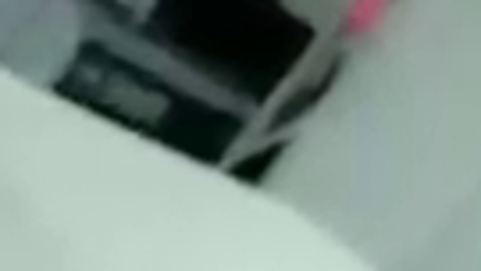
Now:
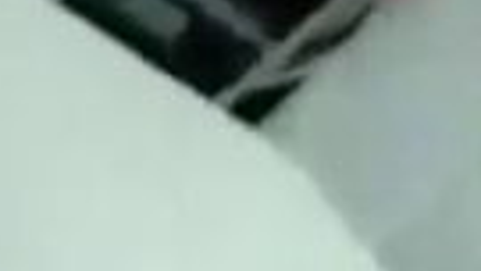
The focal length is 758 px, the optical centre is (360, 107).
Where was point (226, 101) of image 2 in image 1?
[226, 168]
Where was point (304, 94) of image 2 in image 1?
[294, 152]
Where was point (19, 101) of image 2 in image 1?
[89, 200]
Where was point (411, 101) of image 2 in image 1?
[396, 141]
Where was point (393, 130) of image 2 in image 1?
[384, 172]
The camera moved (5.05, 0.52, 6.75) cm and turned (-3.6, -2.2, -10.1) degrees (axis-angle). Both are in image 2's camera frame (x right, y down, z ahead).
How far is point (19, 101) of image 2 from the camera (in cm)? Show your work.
Same point in image 1: (89, 200)
Lens distortion: too large to triangulate
Depth by eye ≈ 52.1 cm
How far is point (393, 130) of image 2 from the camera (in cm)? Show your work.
Same point in image 1: (384, 172)
Lens distortion: small
With the camera's turn undone = (384, 172) rotated by (3.6, 2.2, 10.1) degrees = (405, 130)
Shift in x = 405 - 393 = 12 px
Pixels from centre = 405 - 360 = 45 px
Depth = (focal length · move right - pixels from centre · move ahead) / shift = (758 · 5.05 - 45 · 6.75) / 12 = (3827.9 - 303.75) / 12 = 3524.15 / 12 = 293.7 cm
